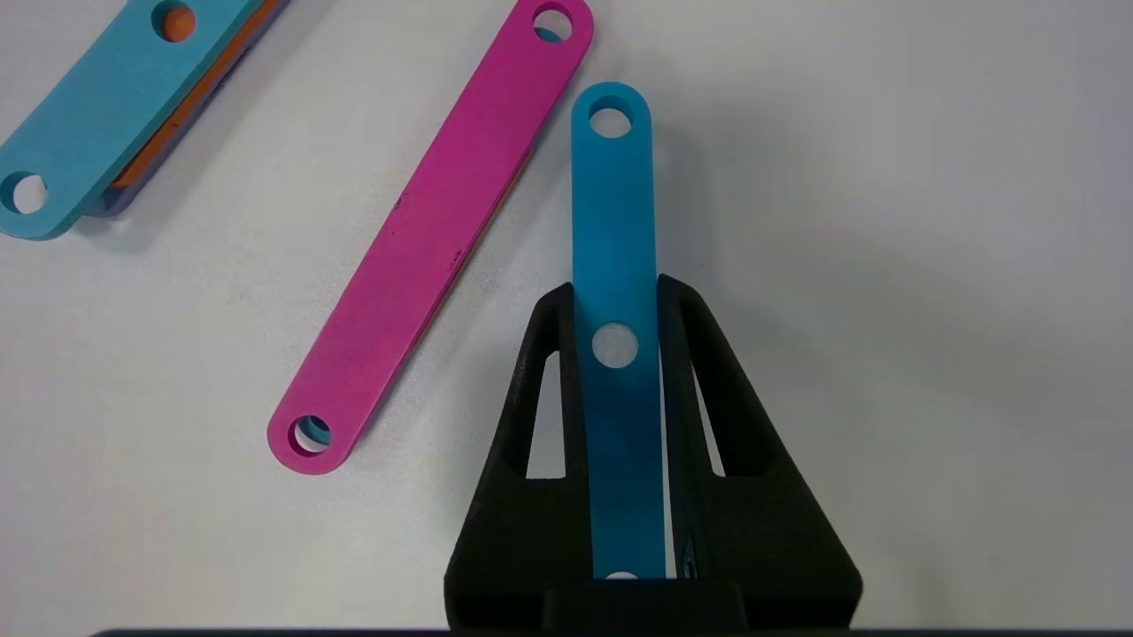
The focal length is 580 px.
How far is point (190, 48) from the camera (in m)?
0.129
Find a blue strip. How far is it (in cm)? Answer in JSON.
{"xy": [124, 87], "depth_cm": 12.8}
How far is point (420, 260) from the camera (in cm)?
13.4
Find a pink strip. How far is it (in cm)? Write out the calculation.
Position in the image: (470, 166)
Edge pixels: (393, 208), (468, 253)
Size in the image = sqrt((468 - 393)^2 + (253 - 208)^2) = 87 px
True size: about 2.0 cm
Distance = focal length * true size / size in the image = 580 * 2.0 / 87 = 13.3 cm
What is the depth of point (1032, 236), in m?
0.158
